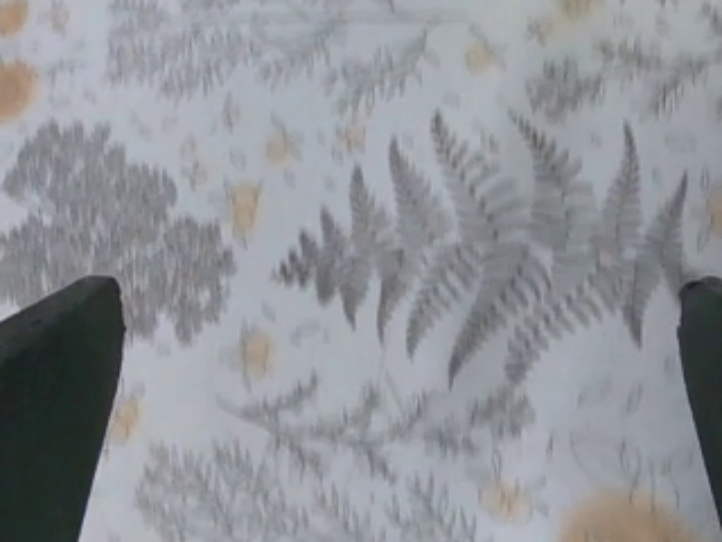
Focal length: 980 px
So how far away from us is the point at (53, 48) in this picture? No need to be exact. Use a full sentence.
From the lens, the point at (53, 48) is about 45 centimeters away.
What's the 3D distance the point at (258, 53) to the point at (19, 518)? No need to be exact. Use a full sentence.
The vector from the point at (258, 53) to the point at (19, 518) has a length of 31 centimeters.
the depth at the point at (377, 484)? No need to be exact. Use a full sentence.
In this image, the depth of the point at (377, 484) is roughly 35 centimeters.
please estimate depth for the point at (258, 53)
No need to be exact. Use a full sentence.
The camera sees the point at (258, 53) at a depth of 41 centimeters.
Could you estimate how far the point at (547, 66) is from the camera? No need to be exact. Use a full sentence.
From the lens, the point at (547, 66) is about 36 centimeters away.
